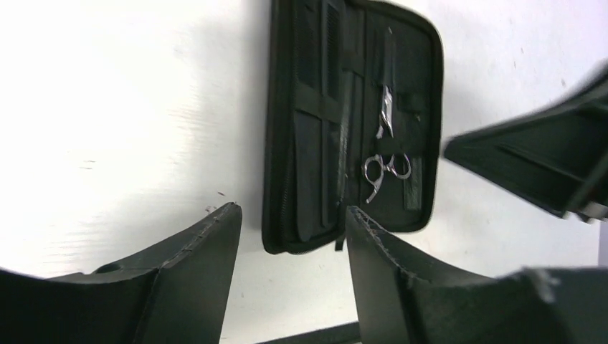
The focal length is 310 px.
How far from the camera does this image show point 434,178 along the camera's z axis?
327 millimetres

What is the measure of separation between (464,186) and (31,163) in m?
0.408

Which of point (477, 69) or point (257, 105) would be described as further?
point (477, 69)

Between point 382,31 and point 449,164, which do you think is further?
point 449,164

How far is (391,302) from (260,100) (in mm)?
205

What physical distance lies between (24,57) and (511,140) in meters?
0.296

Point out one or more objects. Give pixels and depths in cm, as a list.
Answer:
- comb (332, 64): 25.3 cm
- scissors (387, 107): 29.8 cm
- open black case (419, 72): 32.0 cm

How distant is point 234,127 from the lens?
237mm

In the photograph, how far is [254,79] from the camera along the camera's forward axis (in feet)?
0.801

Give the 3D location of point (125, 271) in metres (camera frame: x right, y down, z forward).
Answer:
(-0.040, 0.021, 0.069)

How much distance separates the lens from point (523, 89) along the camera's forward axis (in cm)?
44.0

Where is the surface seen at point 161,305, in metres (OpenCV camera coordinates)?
(-0.032, 0.029, 0.069)

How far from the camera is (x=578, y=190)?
0.580ft

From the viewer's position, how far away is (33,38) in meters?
0.178

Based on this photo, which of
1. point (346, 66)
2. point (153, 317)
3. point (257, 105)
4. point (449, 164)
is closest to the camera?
point (153, 317)

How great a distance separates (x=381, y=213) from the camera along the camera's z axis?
302mm

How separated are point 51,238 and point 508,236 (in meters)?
0.507

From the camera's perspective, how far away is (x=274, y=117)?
0.201m
